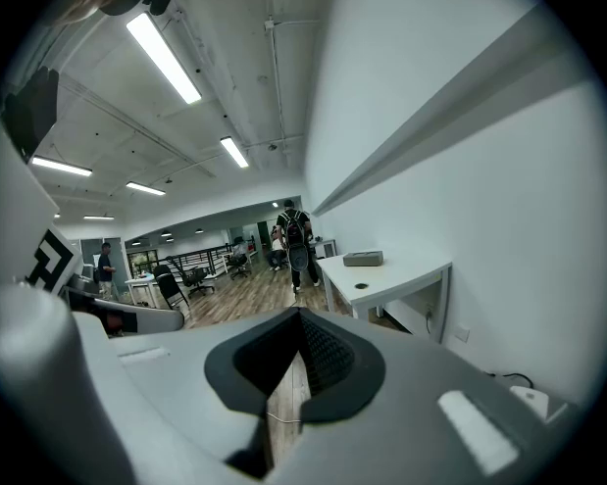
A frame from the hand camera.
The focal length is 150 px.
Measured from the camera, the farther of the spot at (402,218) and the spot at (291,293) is the spot at (291,293).
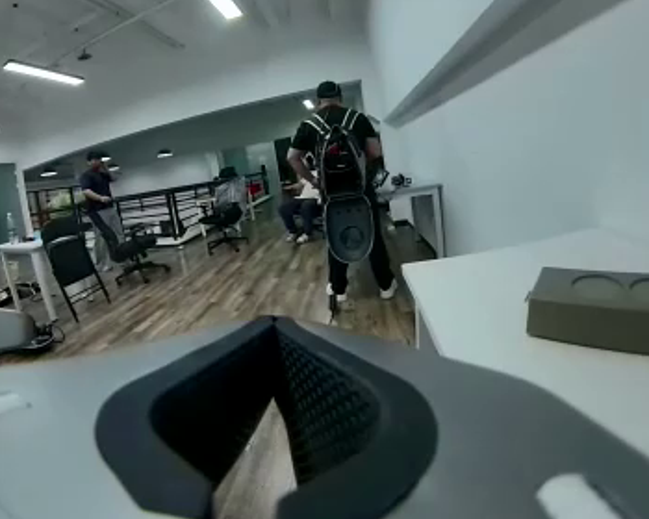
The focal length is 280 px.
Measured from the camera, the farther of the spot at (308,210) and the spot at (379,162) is the spot at (308,210).
